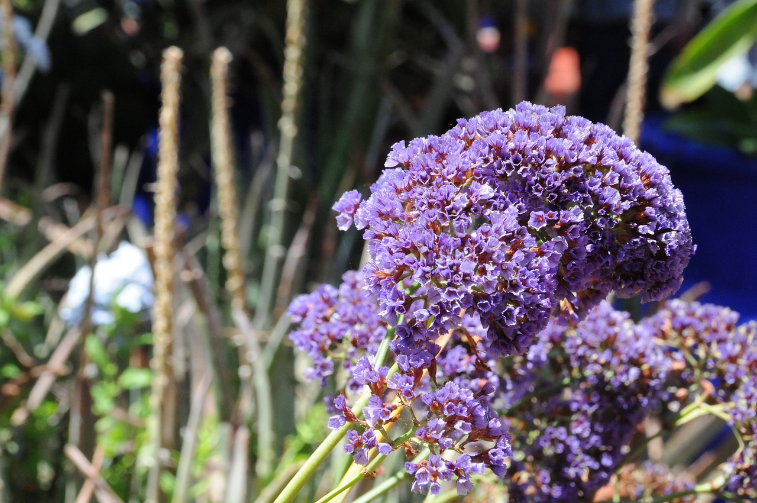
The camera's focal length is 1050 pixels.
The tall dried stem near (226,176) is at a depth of 0.66 m.
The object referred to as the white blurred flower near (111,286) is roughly 0.08 m long.
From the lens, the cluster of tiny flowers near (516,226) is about 0.41 m away.
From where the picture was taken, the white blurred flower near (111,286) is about 0.78 m away.
